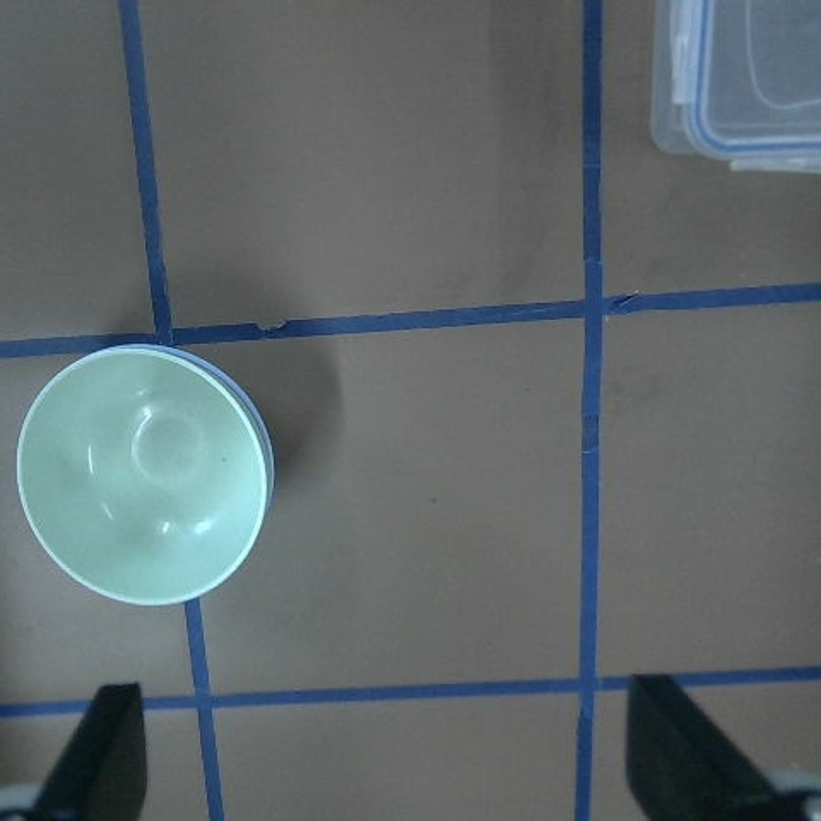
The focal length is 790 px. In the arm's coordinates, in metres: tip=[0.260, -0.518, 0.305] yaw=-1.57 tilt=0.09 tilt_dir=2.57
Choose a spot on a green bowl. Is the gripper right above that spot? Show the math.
Green bowl: pixel (144, 452)
Where the gripper would land: (369, 420)
Gap right in the image: about -0.131 m
Gap up in the image: about -0.015 m
Image right, in the arm's axes = (cos(yaw), sin(yaw)) = (cos(-1.57), sin(-1.57)) = (0.001, -1.000)
Image up, in the arm's axes = (-sin(yaw), cos(yaw)) = (1.000, 0.001)
Move = gap right * image right + gap up * image up = -0.131 * (0.001, -1.000) + (-0.015) * (1.000, 0.001) = (-0.015, 0.131) m
Target = tip + move = (0.260, -0.518) + (-0.015, 0.131) = (0.245, -0.387) m
Distance to move = sqrt((-0.015)^2 + 0.131^2) = 0.132 m
Lined up (within 0.02 m)? 0.132 >= 0.02, so no
